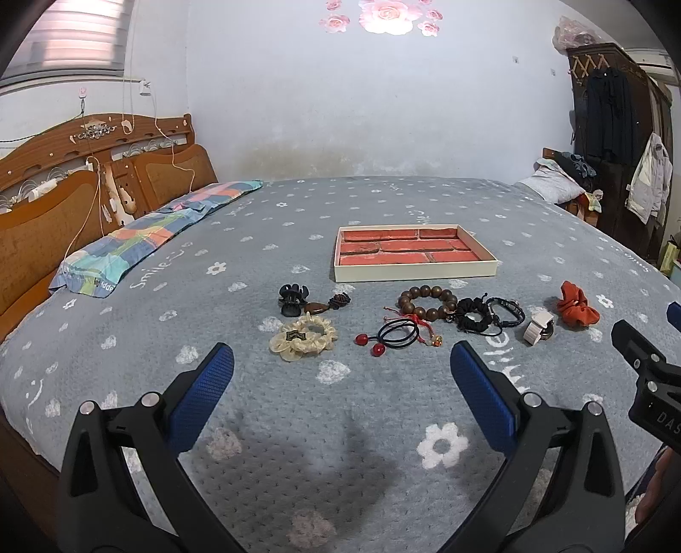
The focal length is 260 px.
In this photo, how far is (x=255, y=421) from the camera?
0.763 ft

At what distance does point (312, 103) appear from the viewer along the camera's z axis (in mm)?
1471

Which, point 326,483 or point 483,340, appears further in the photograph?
point 483,340

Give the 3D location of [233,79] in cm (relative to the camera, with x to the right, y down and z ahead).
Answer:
(-74.9, -134.8, 136.7)

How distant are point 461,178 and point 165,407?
1865mm

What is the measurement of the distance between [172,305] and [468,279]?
0.575m

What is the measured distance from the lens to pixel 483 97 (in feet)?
4.416

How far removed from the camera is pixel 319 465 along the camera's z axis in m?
0.188

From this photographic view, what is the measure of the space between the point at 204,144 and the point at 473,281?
194.8cm

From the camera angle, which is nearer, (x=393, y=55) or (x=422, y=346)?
(x=422, y=346)

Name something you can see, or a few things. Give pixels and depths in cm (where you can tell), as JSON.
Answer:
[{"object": "bead bracelet", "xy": [427, 303]}, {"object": "orange scrunchie", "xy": [576, 304]}, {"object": "cream scrunchie", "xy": [303, 337], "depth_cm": 33.7}, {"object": "tray", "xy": [415, 277], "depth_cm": 48.0}, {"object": "bed", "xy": [383, 447], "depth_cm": 20.1}, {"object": "black scrunchie", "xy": [473, 317], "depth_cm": 35.9}]

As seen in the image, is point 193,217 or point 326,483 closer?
point 326,483

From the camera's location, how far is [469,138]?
151.0 centimetres

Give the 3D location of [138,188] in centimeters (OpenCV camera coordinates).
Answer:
(-99.5, -40.9, 96.9)

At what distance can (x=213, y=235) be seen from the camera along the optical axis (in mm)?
803

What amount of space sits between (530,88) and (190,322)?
2419 mm

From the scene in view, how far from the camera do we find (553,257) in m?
0.524

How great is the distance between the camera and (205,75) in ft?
4.368
